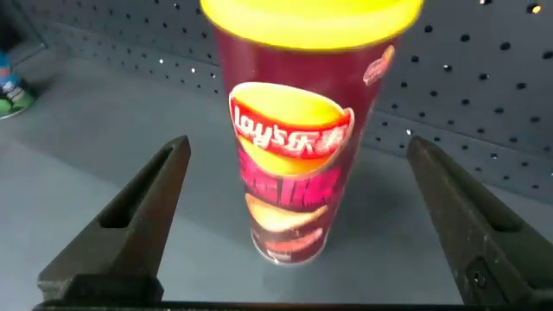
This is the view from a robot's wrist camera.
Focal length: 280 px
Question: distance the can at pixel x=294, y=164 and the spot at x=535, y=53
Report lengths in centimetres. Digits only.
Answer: 21.1

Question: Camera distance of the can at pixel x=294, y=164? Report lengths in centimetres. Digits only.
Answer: 11.6

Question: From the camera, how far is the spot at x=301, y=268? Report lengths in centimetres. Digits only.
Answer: 23.8

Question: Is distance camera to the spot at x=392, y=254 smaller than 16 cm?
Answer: No.

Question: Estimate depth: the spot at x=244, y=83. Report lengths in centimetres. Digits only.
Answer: 9.2

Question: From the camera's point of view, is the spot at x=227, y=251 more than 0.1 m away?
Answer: Yes.

